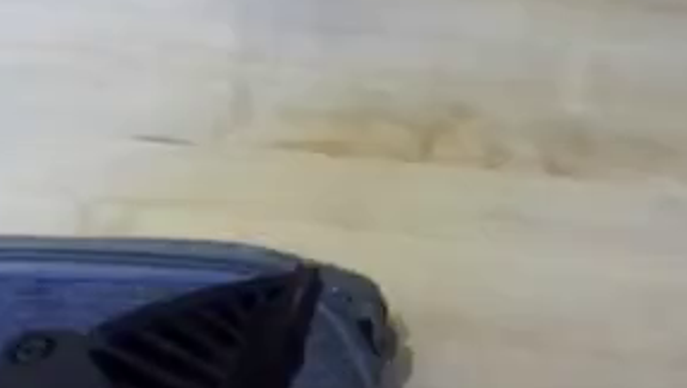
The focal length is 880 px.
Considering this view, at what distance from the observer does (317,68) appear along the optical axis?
0.535 m

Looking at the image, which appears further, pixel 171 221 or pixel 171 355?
pixel 171 221

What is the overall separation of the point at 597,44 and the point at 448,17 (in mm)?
94

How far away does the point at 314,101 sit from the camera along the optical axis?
1.709ft

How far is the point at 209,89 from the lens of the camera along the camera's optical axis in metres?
0.536

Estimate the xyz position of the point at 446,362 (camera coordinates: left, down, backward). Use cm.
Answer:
(-5.0, 8.2, -42.2)

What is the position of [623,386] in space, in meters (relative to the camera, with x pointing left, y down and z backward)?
(-0.132, 0.092, -0.400)

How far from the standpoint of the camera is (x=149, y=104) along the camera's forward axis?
1.761ft

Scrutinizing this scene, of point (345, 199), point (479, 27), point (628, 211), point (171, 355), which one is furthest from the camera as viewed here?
point (479, 27)

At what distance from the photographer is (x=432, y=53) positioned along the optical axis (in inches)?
20.82

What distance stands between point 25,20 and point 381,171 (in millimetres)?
255

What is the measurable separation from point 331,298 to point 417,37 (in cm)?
22.8

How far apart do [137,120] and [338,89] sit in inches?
4.52

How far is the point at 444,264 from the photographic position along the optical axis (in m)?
0.450

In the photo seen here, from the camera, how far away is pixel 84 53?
1.856ft

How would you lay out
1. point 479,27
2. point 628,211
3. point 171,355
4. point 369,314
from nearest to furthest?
point 171,355
point 369,314
point 628,211
point 479,27

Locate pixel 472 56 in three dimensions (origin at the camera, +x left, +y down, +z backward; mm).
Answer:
(-78, -83, -523)

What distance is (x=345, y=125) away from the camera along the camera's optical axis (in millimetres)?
508

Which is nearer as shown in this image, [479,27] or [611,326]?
[611,326]

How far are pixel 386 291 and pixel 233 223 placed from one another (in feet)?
0.305

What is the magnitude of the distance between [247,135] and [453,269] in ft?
0.480

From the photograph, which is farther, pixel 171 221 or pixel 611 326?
pixel 171 221

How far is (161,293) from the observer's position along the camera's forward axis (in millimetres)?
358
